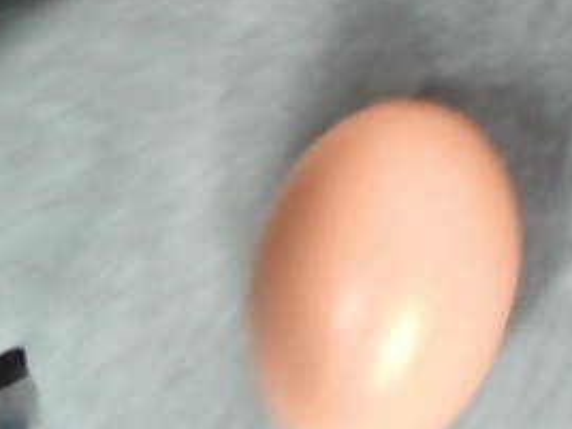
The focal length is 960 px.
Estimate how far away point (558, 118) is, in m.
0.18
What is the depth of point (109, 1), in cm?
18.5
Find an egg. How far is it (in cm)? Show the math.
Pixel: (387, 265)
Opposite edges: (257, 255), (506, 317)
Size in the image = √((506 − 257)² + (317 − 255)²) = 257 px
Physical size ≈ 4.1 cm
Distance = focal length × physical size ÷ size in the image = 960 × 4.1 ÷ 257 = 15.3 cm
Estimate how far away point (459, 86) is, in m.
0.18
